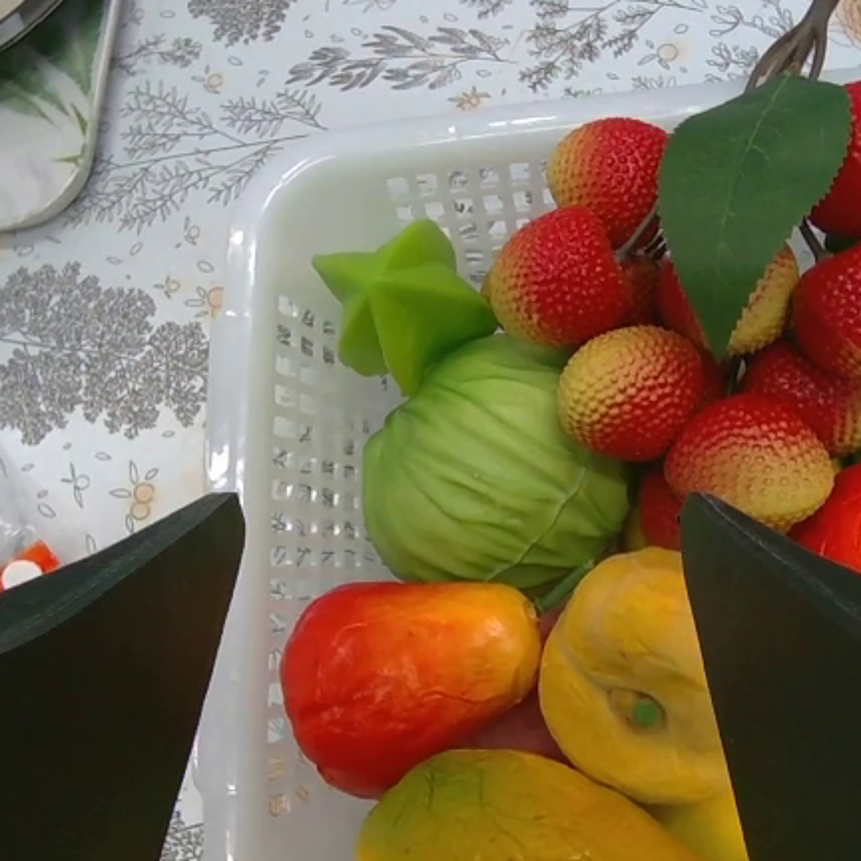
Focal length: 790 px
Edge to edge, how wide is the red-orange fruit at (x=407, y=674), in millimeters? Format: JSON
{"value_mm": 72}

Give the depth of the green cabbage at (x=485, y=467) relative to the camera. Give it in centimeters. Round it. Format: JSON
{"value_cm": 23}

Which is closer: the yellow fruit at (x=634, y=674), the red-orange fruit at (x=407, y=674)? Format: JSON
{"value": "yellow fruit"}

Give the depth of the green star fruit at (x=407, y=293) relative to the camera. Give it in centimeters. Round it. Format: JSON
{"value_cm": 22}

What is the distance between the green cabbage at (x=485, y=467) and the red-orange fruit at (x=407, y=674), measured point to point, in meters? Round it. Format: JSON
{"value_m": 0.06}

